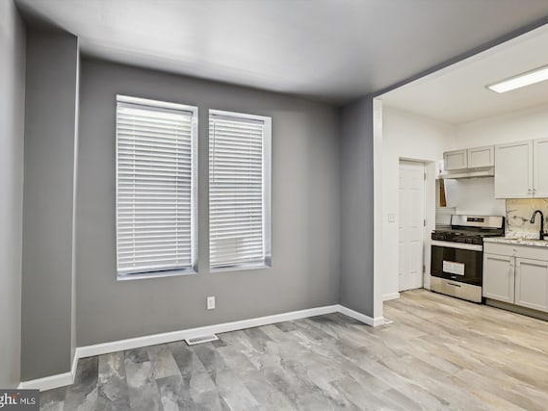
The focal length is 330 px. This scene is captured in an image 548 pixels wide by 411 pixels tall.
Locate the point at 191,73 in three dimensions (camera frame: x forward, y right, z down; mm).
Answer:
(3232, -812, -1298)

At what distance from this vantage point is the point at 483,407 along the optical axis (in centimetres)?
215

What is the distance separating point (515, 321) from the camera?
3835 millimetres

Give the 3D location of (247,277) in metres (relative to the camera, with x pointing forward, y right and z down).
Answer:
(3.65, -0.29, 0.81)

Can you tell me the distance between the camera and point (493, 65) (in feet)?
10.3

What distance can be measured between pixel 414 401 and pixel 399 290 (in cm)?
296

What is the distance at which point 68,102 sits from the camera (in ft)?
8.24

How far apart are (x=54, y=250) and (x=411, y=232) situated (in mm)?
4629

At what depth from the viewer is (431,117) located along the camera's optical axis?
507 cm

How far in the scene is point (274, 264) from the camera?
12.5 feet

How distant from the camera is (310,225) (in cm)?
405

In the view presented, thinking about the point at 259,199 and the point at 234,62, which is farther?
the point at 259,199

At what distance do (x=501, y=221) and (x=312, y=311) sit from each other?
3.15m

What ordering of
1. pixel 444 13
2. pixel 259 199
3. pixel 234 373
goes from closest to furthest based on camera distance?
1. pixel 444 13
2. pixel 234 373
3. pixel 259 199

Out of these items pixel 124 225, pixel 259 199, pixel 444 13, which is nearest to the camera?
pixel 444 13

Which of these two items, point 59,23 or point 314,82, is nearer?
point 59,23

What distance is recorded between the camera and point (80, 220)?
288 centimetres

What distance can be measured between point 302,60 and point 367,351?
2723 mm

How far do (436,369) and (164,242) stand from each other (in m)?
2.73

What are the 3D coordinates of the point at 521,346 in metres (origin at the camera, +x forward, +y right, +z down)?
(3.12, 2.41, 1.37)

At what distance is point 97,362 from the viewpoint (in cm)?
281

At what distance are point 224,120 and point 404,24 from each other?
6.67 ft

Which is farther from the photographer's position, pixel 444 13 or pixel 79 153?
pixel 79 153
